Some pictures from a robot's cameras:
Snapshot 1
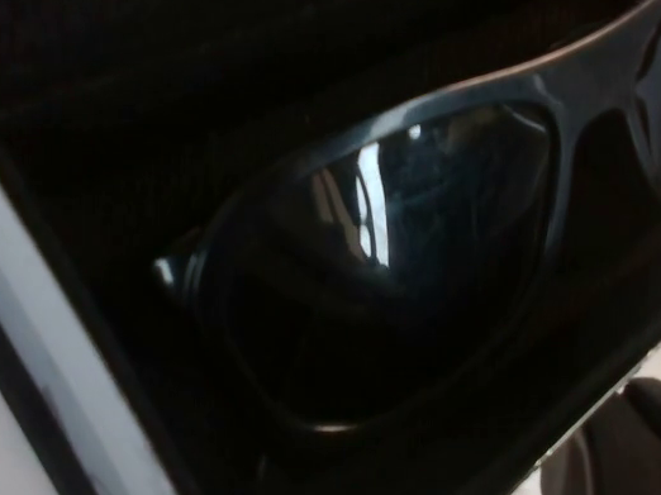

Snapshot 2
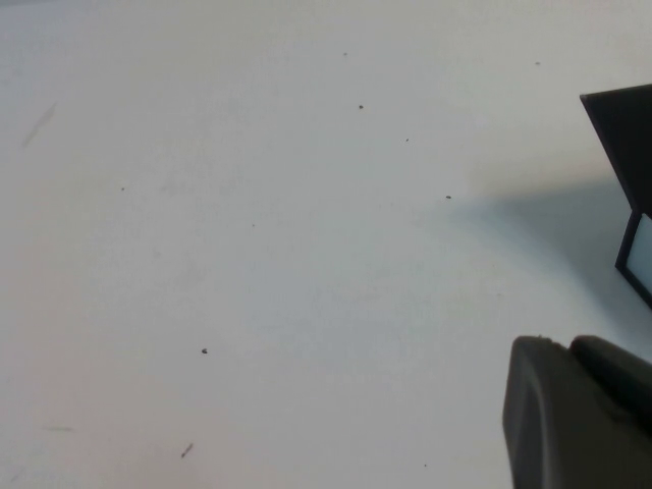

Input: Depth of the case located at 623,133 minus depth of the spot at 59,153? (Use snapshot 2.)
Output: I'd say -6.1 inches.
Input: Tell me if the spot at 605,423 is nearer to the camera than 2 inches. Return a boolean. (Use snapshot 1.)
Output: False
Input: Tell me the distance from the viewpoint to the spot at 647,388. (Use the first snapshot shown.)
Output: Maybe 4.3 inches.
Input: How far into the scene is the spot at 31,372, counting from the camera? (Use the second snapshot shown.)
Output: Its depth is about 11.2 inches.
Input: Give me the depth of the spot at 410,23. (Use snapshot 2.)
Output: Roughly 19.4 inches.
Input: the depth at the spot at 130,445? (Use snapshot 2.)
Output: The spot at 130,445 sits about 9.9 inches away.
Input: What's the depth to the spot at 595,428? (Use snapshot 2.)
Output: Depth: 3.0 inches.
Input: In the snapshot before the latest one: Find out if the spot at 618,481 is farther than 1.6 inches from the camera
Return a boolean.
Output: True
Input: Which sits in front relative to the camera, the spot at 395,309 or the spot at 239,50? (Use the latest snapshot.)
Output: It's the spot at 395,309.
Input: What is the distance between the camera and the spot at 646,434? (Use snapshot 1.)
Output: 3.6 inches, roughly.
